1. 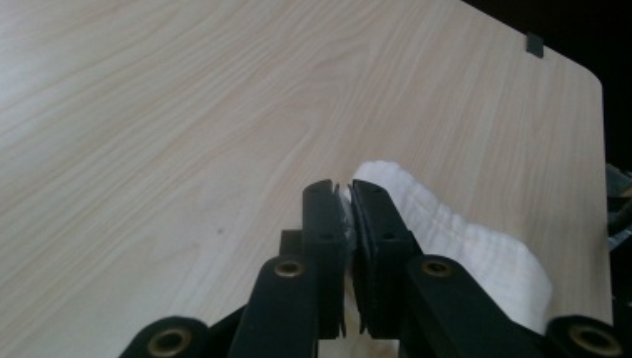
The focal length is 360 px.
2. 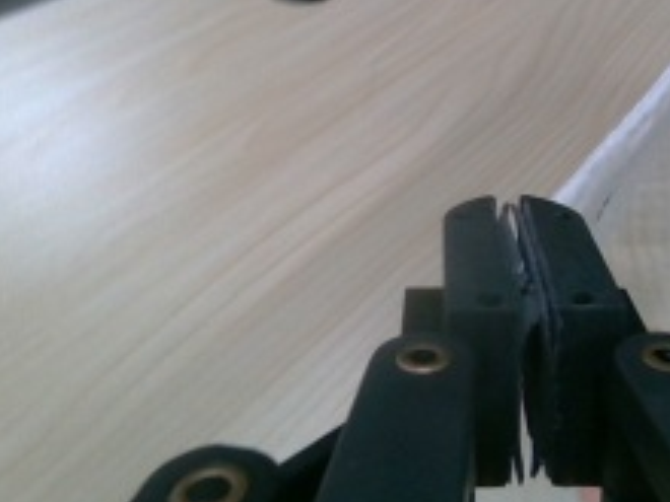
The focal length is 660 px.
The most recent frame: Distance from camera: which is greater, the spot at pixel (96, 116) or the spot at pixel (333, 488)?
the spot at pixel (96, 116)
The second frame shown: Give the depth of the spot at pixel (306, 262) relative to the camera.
293 mm
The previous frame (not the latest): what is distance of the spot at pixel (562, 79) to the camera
407 mm
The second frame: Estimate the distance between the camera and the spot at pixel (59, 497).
231 mm
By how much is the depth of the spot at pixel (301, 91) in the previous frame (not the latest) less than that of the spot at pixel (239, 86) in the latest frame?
92 mm
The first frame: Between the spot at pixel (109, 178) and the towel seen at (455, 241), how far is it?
199 mm
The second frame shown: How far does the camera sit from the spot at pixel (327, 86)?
373 mm
